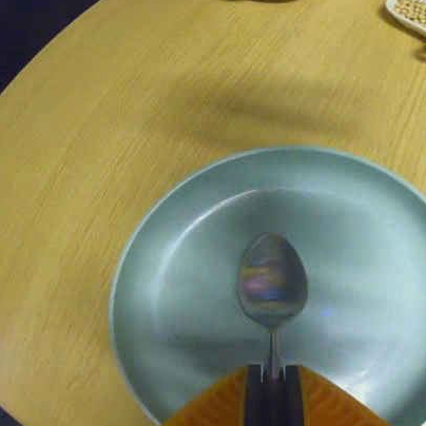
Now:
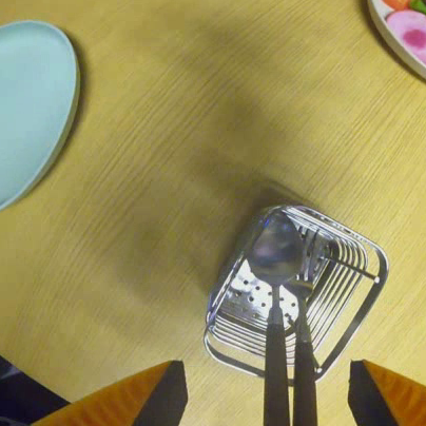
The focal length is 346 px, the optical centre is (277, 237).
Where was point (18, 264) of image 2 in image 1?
out of view
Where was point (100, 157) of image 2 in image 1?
out of view
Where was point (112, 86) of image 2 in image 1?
out of view
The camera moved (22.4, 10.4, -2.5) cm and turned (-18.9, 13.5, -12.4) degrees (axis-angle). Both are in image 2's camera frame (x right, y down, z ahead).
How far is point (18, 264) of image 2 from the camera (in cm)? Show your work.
In image 1: out of view, so can't triangulate
Estimated depth ≈ 23.4 cm
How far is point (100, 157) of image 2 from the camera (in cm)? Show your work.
In image 1: out of view, so can't triangulate
Estimated depth ≈ 24.6 cm
